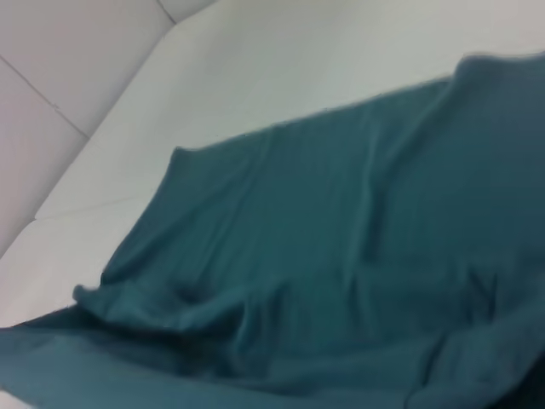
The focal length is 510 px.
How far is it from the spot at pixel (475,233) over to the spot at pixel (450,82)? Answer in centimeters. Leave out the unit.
17.7
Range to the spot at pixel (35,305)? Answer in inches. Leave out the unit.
27.6
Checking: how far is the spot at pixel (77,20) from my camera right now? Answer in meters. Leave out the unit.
1.068
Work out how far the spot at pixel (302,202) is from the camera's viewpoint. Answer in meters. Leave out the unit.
0.489
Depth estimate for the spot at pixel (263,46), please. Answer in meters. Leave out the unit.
0.822
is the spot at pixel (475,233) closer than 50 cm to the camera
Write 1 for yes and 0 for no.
1
